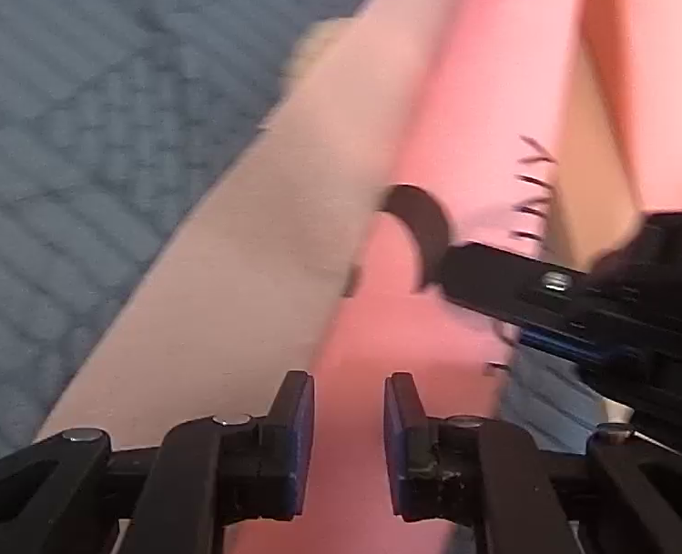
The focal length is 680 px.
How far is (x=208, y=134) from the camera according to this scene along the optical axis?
212 millimetres

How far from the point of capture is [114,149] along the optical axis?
19.5 centimetres

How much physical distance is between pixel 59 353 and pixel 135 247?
3.7cm

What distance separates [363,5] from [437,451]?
0.718 feet

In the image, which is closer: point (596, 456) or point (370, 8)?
point (596, 456)

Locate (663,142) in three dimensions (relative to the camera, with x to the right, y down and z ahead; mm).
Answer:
(154, -63, 304)

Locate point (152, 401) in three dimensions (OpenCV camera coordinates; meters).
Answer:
(-0.046, 0.031, 0.167)

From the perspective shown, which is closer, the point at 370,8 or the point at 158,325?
the point at 158,325

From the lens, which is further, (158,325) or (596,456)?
(158,325)

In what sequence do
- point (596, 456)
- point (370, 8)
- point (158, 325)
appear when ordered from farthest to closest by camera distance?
point (370, 8), point (158, 325), point (596, 456)

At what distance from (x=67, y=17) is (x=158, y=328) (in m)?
0.110

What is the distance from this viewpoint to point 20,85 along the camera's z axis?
188 mm

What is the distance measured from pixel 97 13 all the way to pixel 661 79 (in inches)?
10.15

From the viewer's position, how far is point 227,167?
0.210m

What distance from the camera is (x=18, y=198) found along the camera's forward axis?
0.574 feet

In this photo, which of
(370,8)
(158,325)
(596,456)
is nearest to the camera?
(596,456)

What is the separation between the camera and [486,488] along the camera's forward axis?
84 millimetres

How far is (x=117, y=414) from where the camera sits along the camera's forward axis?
0.162 m

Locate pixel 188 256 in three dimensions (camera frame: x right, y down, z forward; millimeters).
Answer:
(-42, -5, 191)

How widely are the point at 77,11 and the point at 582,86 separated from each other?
0.825 ft

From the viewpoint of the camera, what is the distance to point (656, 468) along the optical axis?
0.087 meters

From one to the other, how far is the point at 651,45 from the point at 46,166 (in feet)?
0.941

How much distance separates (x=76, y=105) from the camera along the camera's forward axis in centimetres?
19.5
